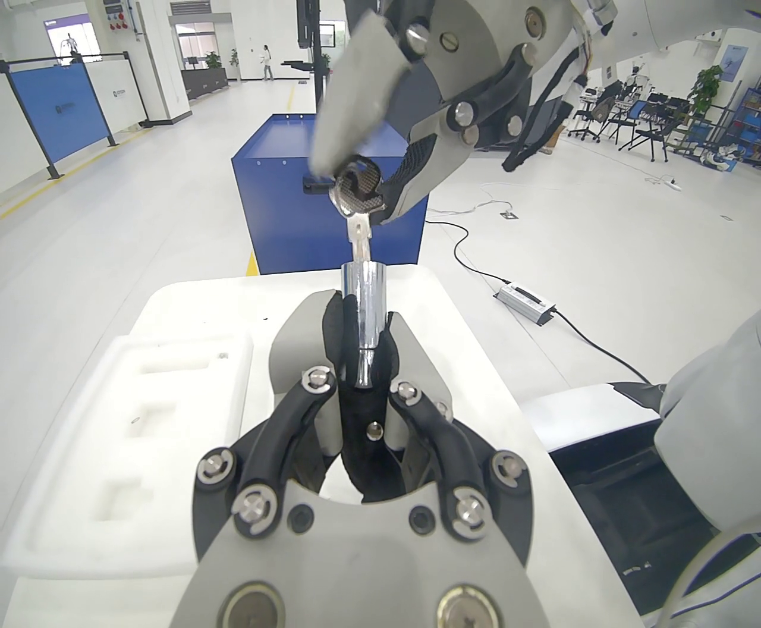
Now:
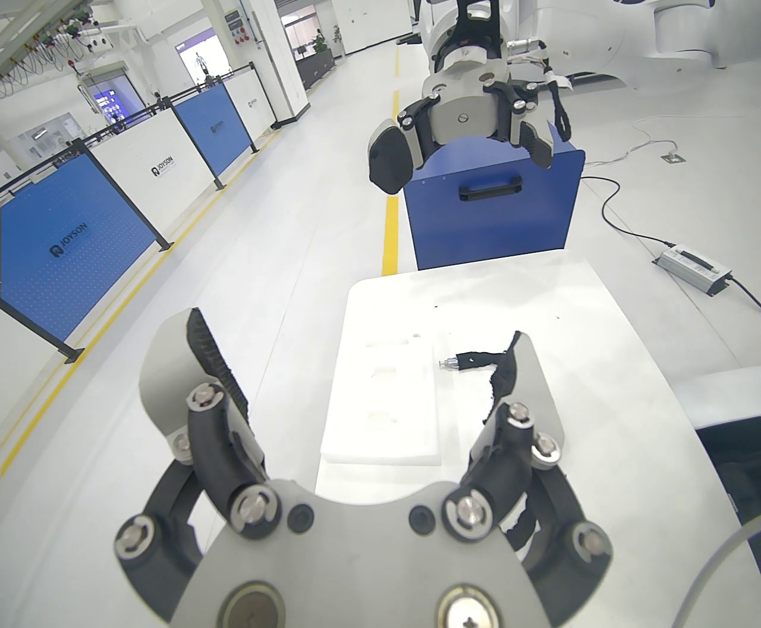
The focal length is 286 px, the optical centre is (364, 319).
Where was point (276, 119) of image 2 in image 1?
[147, 117]
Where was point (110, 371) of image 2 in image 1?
out of view
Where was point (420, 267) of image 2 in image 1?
[260, 274]
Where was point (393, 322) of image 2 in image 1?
[195, 336]
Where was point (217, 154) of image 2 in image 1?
[58, 138]
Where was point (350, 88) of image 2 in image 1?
[238, 107]
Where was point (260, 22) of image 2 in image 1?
[144, 14]
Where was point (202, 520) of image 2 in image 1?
out of view
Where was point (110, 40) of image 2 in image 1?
out of view
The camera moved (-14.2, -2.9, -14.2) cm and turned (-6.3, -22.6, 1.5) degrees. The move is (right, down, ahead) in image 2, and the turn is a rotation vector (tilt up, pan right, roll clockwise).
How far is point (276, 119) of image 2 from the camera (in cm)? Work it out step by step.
Match in image 1: (147, 117)
Lens distortion: too large to triangulate
Depth ≈ 565.0 cm
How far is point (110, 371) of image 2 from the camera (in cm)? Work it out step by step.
Match in image 1: out of view, so can't triangulate
Depth ≈ 190.7 cm
